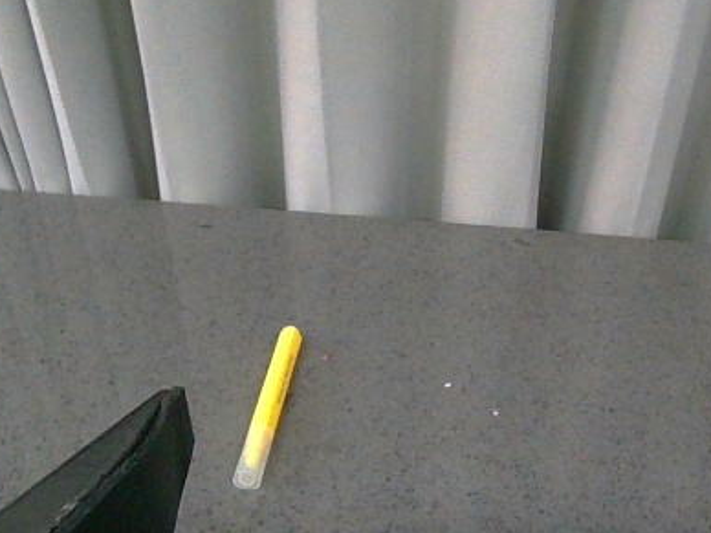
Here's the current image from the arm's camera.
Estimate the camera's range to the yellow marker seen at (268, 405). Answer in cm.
45.2 cm.

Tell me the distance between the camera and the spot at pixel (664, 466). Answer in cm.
41.8 cm.

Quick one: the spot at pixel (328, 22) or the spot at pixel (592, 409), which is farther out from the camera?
The spot at pixel (328, 22).

